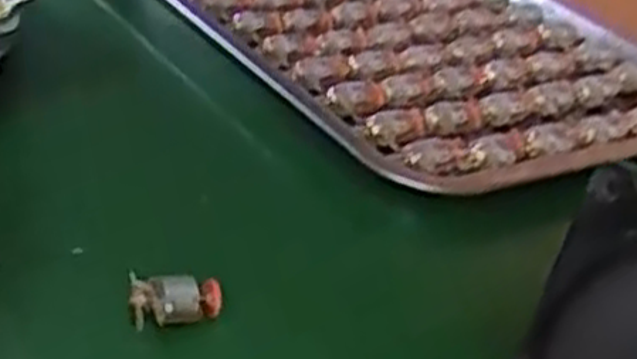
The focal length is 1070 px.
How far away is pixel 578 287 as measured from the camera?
0.312m

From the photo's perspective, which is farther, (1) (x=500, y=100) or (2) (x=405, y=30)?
(2) (x=405, y=30)

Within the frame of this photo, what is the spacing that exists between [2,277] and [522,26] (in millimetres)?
400

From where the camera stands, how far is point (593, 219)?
299mm

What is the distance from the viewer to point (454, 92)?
22.96 inches

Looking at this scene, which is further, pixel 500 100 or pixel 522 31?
pixel 522 31

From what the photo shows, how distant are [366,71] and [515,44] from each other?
11.6 cm

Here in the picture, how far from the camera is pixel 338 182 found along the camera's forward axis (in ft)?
1.644

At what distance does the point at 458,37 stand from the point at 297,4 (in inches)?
3.79

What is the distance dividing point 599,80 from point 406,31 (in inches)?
4.32

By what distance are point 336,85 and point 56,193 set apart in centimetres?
17.7

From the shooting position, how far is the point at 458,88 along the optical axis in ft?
1.923

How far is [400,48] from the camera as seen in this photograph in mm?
619

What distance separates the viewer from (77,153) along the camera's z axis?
0.481 meters

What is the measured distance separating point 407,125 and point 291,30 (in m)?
0.112

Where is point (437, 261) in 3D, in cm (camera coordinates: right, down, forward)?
(5.1, 3.6, 47.7)

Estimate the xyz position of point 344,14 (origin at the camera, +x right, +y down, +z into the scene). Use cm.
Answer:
(1.4, -9.7, 64.9)

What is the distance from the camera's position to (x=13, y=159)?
46.1 centimetres

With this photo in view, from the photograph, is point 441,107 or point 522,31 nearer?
point 441,107

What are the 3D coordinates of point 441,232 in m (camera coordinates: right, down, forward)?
(0.054, 0.024, 0.492)

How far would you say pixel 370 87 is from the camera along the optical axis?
57.1cm
